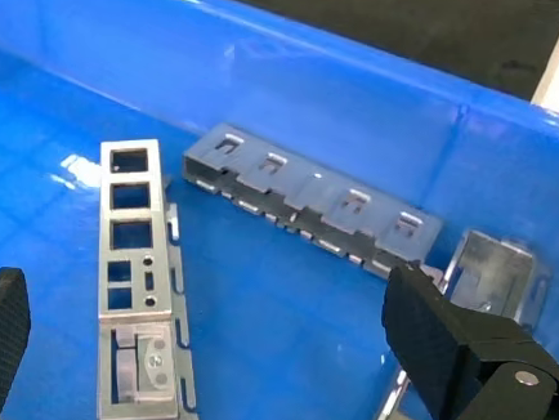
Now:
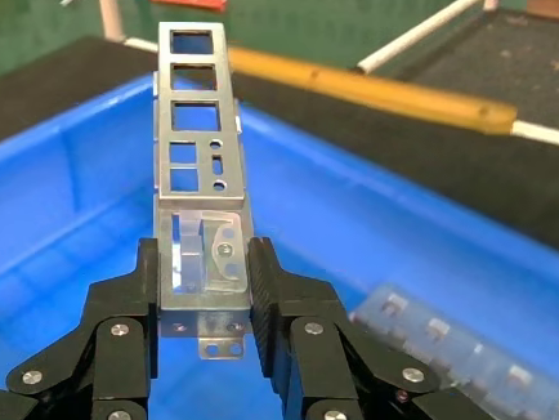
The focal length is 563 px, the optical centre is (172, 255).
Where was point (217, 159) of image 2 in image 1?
moved
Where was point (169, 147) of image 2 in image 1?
moved
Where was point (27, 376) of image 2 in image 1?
on the gripper
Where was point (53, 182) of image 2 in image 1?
out of view
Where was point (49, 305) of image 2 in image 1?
out of view
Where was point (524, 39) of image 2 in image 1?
out of view
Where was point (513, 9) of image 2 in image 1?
out of view
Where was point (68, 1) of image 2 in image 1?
out of view
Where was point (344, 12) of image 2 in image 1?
out of view
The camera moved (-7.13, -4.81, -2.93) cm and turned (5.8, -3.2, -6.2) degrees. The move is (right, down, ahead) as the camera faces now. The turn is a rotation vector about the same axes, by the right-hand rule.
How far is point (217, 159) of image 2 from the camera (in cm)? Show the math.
Same point in image 1: it moved, so can't triangulate
Estimated depth ≈ 19.2 cm
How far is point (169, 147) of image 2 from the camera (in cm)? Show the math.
Same point in image 1: it moved, so can't triangulate
Estimated depth ≈ 19.2 cm
